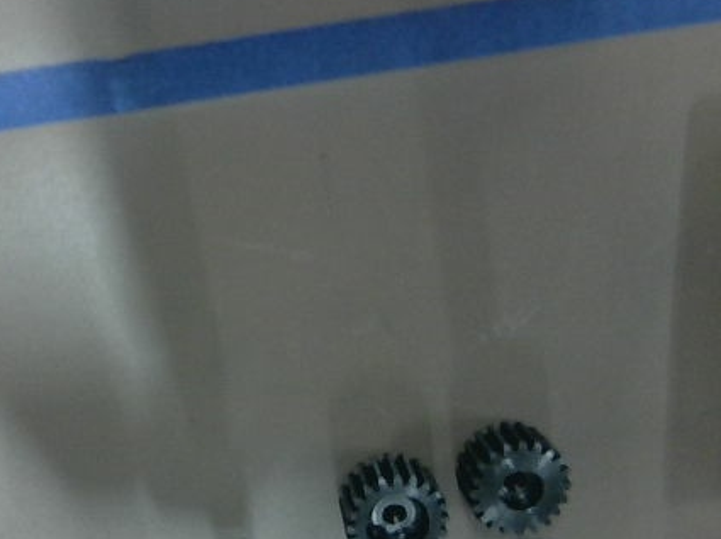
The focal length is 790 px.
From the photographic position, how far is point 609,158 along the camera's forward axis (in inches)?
6.30

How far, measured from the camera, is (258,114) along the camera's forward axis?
5.80 inches

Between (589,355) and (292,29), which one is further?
(589,355)

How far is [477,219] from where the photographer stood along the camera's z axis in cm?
15.9

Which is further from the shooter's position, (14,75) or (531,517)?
(531,517)

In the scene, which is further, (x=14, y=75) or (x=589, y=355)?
(x=589, y=355)

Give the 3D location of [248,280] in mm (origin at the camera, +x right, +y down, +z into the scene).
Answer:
(-22, 2, 154)

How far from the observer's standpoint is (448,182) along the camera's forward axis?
15.6 centimetres

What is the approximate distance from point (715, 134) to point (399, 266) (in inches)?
2.69

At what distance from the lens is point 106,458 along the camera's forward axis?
0.515ft

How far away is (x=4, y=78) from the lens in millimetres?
139

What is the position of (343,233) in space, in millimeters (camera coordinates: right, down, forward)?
(-3, -7, 155)

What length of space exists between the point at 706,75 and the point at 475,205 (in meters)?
0.05

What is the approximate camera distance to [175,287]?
15.2cm

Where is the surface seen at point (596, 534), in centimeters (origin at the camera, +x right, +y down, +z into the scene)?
(5.3, 6.0, 17.9)

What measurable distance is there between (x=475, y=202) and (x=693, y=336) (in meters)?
0.06

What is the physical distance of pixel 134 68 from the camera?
14.2 cm

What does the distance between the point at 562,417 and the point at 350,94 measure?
0.08 m

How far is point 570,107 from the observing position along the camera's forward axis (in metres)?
0.16

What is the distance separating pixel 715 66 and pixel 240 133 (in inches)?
3.68

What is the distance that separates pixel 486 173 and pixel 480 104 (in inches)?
0.53
